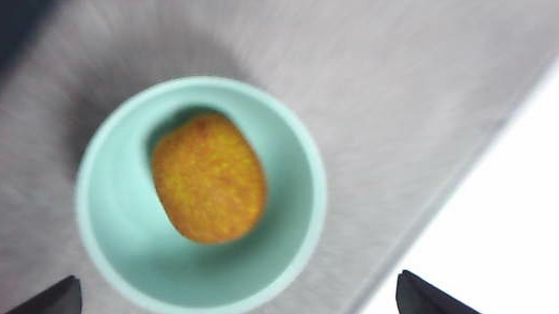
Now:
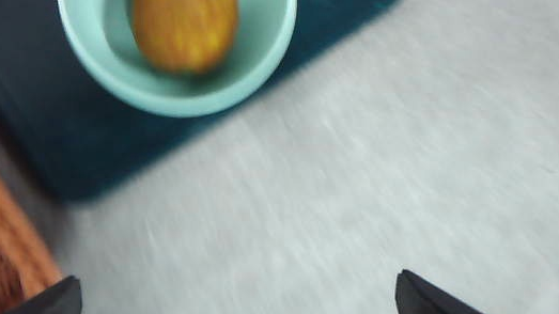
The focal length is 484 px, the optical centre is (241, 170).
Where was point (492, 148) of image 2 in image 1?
out of view
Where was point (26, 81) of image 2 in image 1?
out of view
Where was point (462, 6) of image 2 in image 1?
out of view
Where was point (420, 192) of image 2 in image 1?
[279, 45]
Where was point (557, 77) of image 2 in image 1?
out of view
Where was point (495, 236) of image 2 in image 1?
[374, 65]
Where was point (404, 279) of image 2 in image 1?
on the gripper
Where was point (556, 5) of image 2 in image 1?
out of view
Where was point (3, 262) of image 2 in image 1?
out of view
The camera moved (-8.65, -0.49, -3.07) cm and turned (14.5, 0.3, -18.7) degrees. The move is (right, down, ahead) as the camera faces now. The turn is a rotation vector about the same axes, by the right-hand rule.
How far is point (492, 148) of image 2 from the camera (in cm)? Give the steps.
Match in image 1: out of view, so can't triangulate
Depth by eye ≈ 32.5 cm
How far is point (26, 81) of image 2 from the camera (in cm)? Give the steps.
Match in image 1: out of view, so can't triangulate
Depth by eye ≈ 29.2 cm
